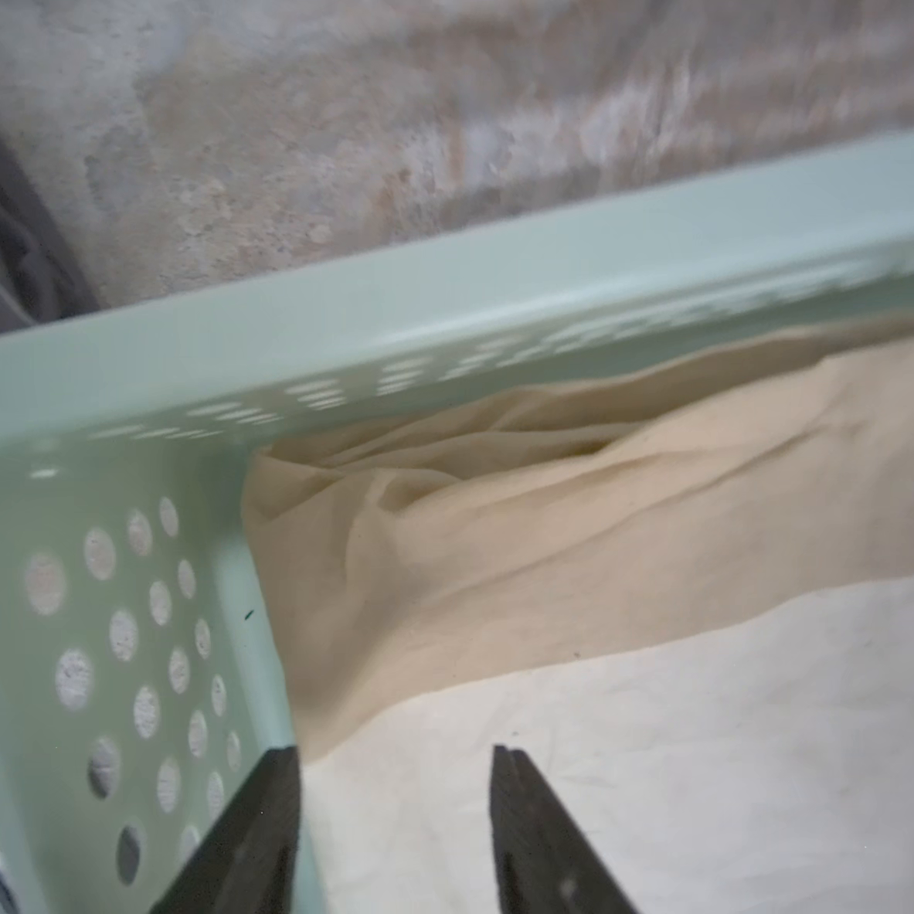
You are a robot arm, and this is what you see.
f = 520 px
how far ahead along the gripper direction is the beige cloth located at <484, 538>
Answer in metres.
The fingertips would draw even with the beige cloth located at <484, 538> after a forward move of 0.047 m.

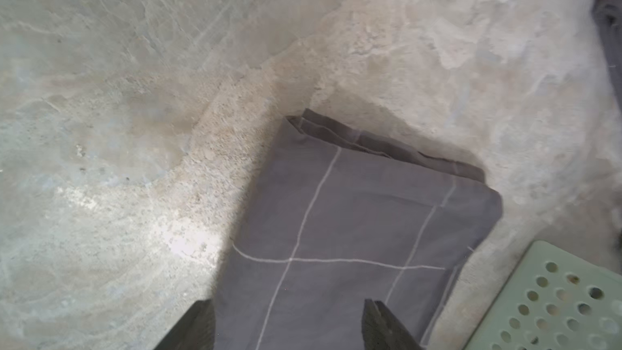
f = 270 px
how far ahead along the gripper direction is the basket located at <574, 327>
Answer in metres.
The fingertips would draw even with the basket located at <574, 327> after a forward move of 0.071 m.

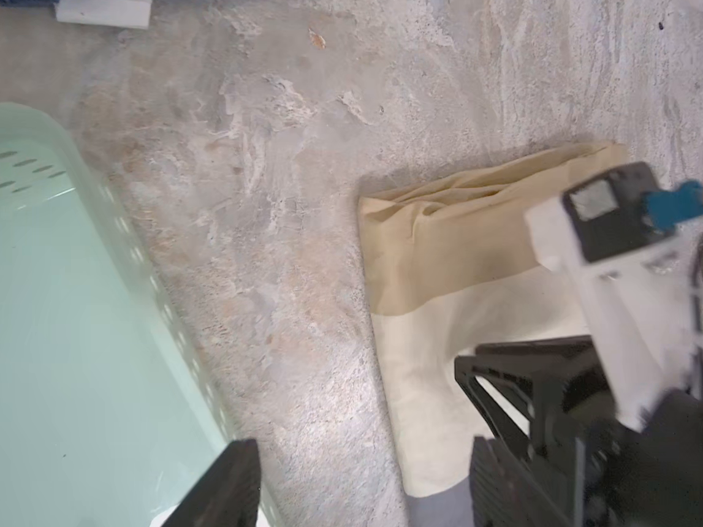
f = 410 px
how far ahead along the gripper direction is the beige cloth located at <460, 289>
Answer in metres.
The fingertips would draw even with the beige cloth located at <460, 289> after a forward move of 0.160 m.

